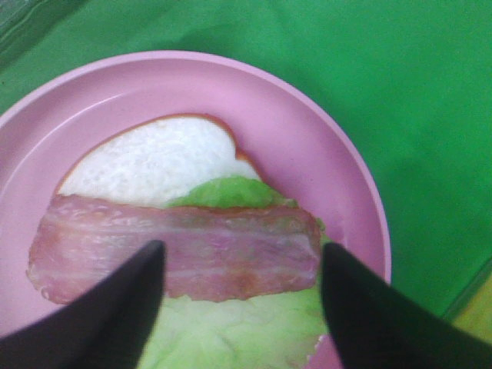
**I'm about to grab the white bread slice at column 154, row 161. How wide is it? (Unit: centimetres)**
3.7 centimetres

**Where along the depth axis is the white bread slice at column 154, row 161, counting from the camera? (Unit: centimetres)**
17.7 centimetres

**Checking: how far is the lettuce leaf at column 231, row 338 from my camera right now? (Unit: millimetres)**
185 millimetres

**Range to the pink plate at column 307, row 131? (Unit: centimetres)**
19.0 centimetres

